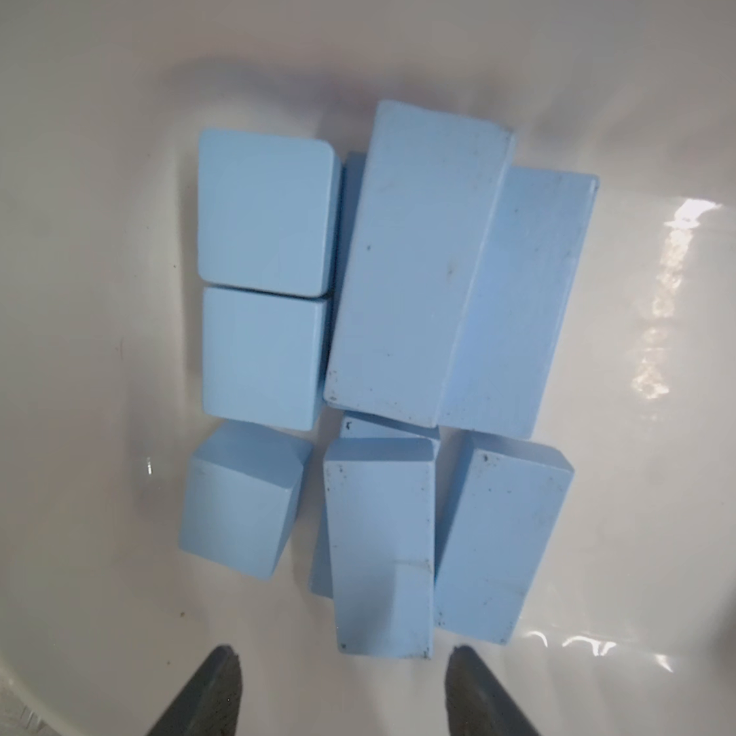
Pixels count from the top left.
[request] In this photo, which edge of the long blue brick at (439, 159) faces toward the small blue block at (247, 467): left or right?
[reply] left
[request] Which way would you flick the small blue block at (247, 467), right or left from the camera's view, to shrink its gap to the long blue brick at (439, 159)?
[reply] right
